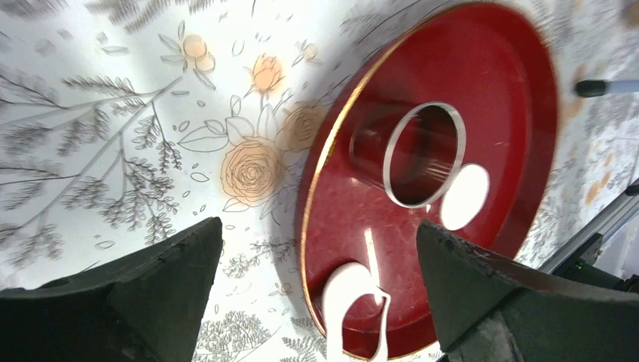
* **shallower of the spot at [475, 40] and the spot at [29, 116]:** spot at [29, 116]
* **the spot at [589, 140] depth value (cm):** 43.5
* **farther object (the spot at [253, 274] | the spot at [445, 317]):** spot at [253, 274]
* **camera range to the spot at [588, 25] (cm):** 33.9
* **the spot at [247, 280] depth from viewpoint (cm):** 21.5
